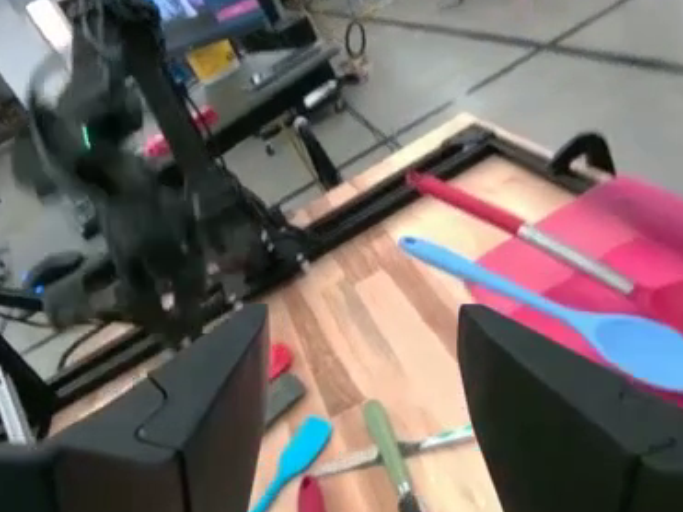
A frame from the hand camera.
Q1. If the blue spoon at (654, 354) were knocked straight sideways toward the farther of the photo's left and right edges, which edge would it head for, left or right?
A1. left

Q2. To carry the blue spoon at (654, 354) over to the silver blade at (365, 459), should the arm head toward the right side of the frame?
A2. no

